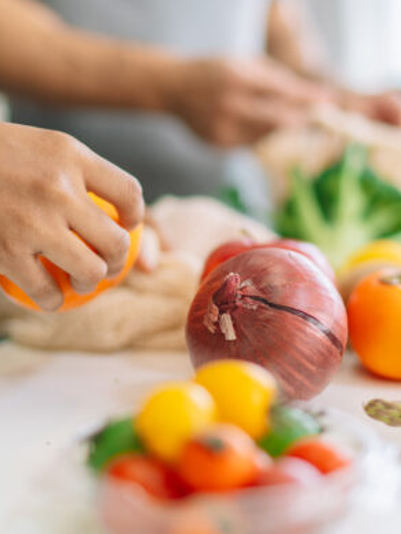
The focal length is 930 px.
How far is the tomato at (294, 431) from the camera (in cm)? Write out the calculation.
Endpoints: (259, 445), (313, 414)
Actual size ≈ 2.2 cm
Apparent size = sqrt((313 - 259)^2 + (445 - 414)^2) = 62 px
Distance = focal length * actual size / apparent size = 930 * 2.2 / 62 = 33.0 cm
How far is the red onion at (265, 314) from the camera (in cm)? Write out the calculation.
Endpoints: (184, 328), (348, 328)
Actual size ≈ 8.1 cm
Apparent size = 348 - 184 = 164 px
Distance = focal length * actual size / apparent size = 930 * 8.1 / 164 = 45.9 cm
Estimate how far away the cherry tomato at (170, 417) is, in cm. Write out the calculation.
Endpoints: (144, 446), (205, 388)
Actual size ≈ 3.0 cm
Apparent size = sqrt((205 - 144)^2 + (446 - 388)^2) = 84 px
Distance = focal length * actual size / apparent size = 930 * 3.0 / 84 = 33.2 cm
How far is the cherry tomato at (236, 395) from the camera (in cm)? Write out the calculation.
Endpoints: (196, 370), (271, 410)
Actual size ≈ 3.1 cm
Apparent size = sqrt((271 - 196)^2 + (410 - 370)^2) = 85 px
Distance = focal length * actual size / apparent size = 930 * 3.1 / 85 = 33.9 cm
